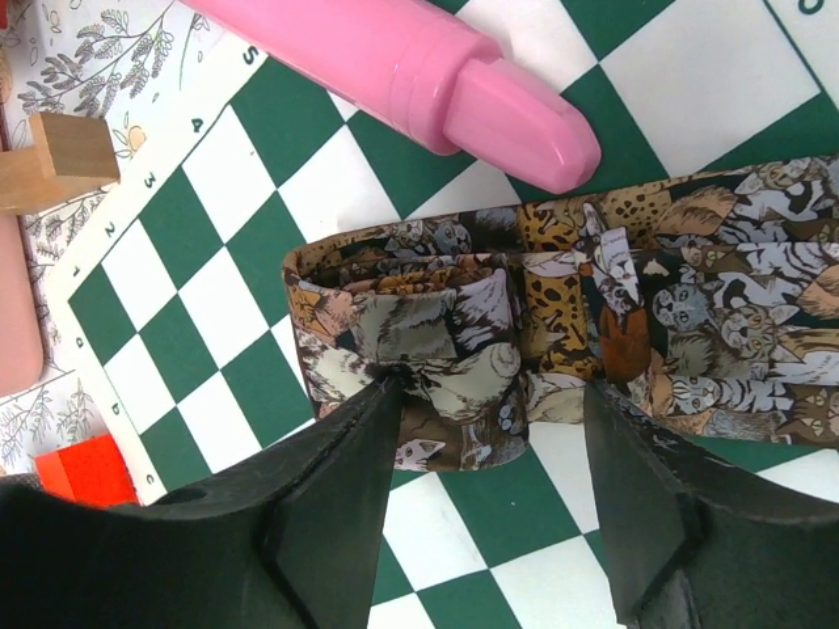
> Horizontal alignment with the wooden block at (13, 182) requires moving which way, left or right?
left
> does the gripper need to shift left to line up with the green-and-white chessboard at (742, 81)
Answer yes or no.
no
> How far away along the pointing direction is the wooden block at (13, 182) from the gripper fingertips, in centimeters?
12 cm
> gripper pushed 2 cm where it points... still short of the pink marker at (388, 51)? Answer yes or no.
yes
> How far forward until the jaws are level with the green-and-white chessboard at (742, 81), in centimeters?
4 cm
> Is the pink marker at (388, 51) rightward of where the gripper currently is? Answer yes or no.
no
